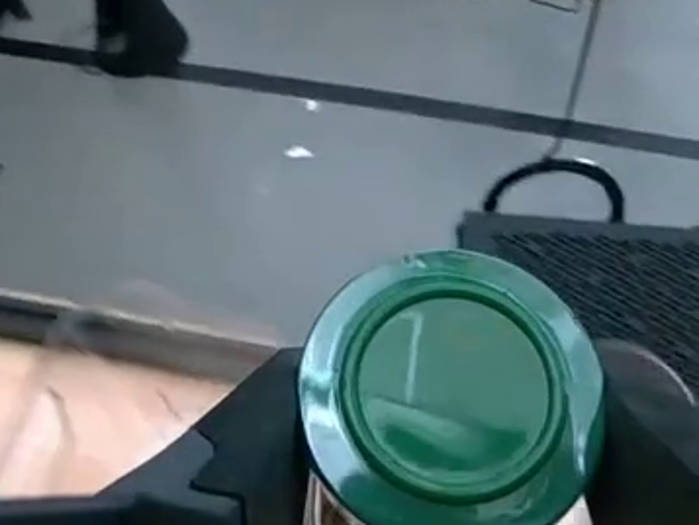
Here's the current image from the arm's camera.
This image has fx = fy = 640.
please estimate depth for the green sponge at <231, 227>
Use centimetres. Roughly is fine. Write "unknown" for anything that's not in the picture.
unknown

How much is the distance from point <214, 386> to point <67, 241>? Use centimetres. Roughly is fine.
126cm

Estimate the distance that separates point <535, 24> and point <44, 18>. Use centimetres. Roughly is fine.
149cm

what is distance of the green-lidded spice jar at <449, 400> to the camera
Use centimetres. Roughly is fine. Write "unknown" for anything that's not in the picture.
8cm

